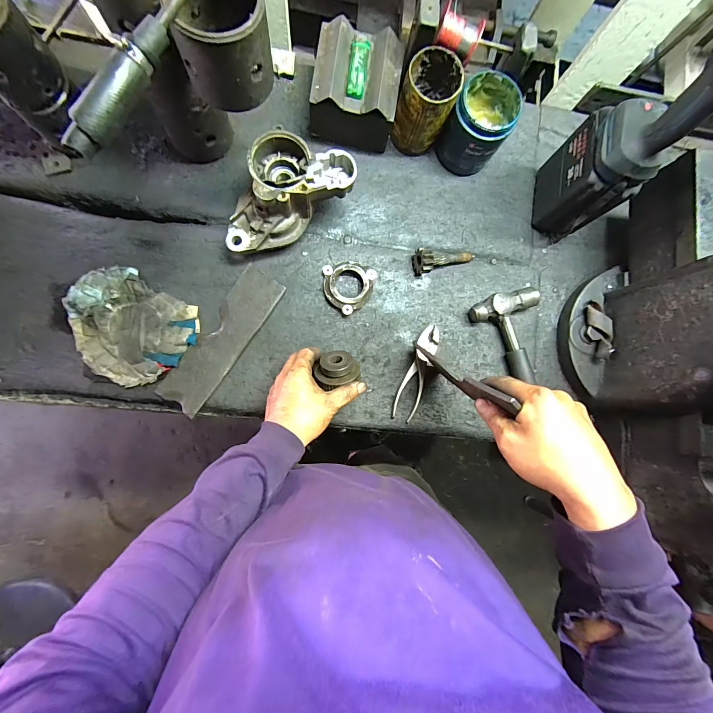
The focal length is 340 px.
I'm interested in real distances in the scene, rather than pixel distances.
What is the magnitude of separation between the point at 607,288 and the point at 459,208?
265mm

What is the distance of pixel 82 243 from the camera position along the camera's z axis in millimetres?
492

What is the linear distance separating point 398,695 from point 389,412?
353 millimetres

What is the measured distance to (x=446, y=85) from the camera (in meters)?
0.49

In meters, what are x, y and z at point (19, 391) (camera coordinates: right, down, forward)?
(-0.476, 0.049, 0.477)

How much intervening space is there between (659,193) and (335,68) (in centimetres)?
48.5

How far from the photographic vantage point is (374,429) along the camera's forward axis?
527 millimetres

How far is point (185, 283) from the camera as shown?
51.2 centimetres

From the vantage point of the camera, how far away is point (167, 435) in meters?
1.24

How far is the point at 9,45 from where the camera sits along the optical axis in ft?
1.13

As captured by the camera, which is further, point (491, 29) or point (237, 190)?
point (491, 29)

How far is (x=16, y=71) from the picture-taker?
363mm

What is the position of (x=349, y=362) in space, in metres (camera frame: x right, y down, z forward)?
(-0.010, 0.008, 0.460)

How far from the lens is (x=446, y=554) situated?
0.26 m

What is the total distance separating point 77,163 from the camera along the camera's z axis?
488 millimetres

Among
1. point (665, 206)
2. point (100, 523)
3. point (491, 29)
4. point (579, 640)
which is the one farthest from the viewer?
point (100, 523)

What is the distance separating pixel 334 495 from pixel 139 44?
16.29 inches

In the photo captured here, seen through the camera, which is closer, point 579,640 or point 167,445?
point 579,640

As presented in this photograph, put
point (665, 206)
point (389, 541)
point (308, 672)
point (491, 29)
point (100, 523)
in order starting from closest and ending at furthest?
point (308, 672)
point (389, 541)
point (665, 206)
point (491, 29)
point (100, 523)

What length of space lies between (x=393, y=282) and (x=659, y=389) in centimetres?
37.0

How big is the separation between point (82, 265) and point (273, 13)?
543 millimetres

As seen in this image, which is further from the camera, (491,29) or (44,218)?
(491,29)

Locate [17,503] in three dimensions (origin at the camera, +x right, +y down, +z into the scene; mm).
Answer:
(-1176, 510, 1170)
